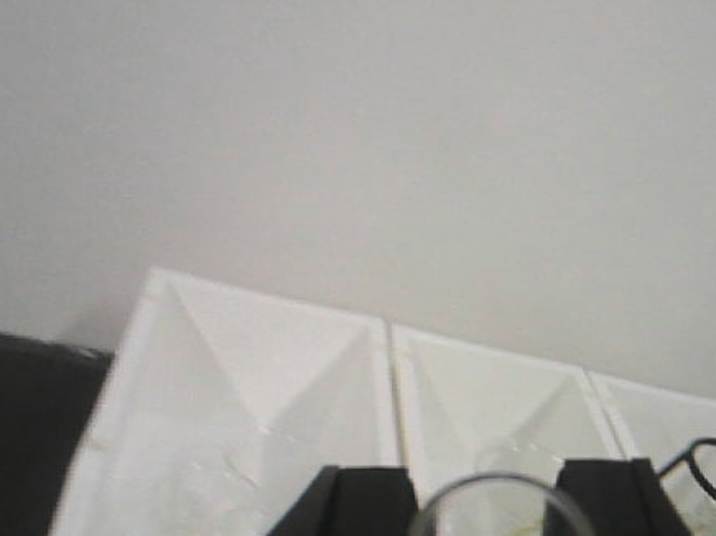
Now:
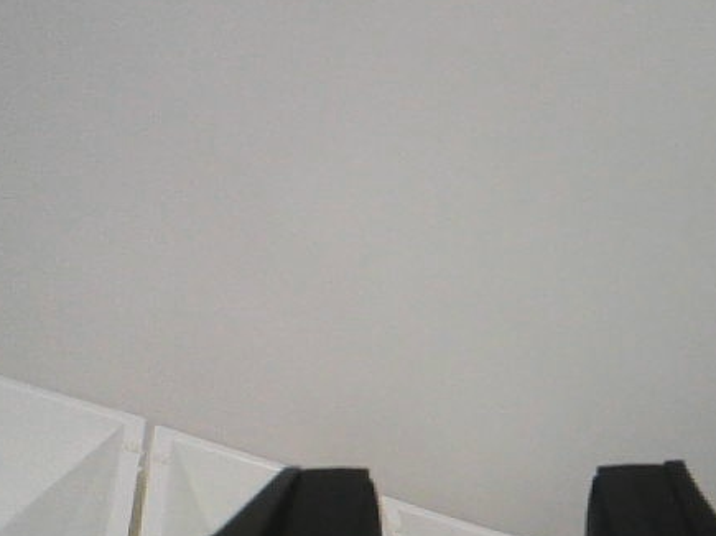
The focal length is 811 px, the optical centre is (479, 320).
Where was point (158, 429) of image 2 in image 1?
[396, 328]
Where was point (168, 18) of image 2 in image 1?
out of view
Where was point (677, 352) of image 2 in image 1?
out of view
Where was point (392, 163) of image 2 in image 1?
[578, 54]
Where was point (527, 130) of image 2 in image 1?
[712, 0]
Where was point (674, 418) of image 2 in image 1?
out of view
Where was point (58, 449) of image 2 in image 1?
[317, 348]
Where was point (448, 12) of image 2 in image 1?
out of view
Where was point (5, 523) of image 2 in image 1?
[284, 411]
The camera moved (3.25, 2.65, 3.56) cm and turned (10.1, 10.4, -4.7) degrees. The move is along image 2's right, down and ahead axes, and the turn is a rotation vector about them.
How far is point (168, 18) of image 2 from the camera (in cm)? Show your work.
In image 1: out of view, so can't triangulate
Depth by eye: about 47.1 cm
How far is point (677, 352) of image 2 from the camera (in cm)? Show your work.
In image 1: out of view, so can't triangulate
Depth by eye: about 67.4 cm
